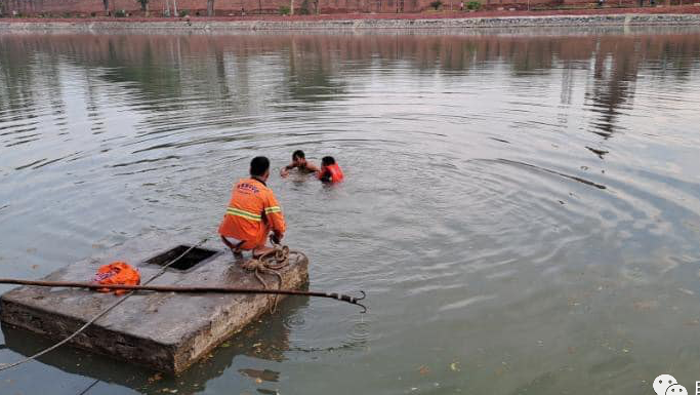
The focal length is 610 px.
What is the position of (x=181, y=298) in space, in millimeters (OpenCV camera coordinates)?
(-1407, 840, 5102)

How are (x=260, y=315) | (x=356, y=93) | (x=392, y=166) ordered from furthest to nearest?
(x=356, y=93)
(x=392, y=166)
(x=260, y=315)

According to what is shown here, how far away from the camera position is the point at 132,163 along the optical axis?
1016 centimetres

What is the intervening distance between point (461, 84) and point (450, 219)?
1214 centimetres

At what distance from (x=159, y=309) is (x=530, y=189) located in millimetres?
5459

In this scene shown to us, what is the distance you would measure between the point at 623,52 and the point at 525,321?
2566cm

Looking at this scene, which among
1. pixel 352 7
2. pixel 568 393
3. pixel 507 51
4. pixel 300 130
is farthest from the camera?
pixel 352 7

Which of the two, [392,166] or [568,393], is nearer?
[568,393]

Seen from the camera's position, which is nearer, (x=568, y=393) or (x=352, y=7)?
(x=568, y=393)

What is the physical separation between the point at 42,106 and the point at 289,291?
13.9m

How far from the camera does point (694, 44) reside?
30.5 meters

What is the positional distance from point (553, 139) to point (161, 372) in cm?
885

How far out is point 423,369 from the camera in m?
4.60

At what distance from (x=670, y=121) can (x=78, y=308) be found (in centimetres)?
1191

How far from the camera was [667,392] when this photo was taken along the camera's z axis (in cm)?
434

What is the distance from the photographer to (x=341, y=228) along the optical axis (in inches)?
288

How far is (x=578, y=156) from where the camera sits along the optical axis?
33.0ft

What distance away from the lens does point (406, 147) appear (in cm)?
1097

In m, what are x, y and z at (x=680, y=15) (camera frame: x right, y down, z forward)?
(24.04, -13.22, 43.94)

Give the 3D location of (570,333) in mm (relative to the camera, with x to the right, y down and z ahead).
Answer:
(1808, 1117, 5010)

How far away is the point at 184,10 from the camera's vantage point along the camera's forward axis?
73.4 meters

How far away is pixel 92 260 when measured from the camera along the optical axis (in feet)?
19.1

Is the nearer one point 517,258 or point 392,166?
point 517,258
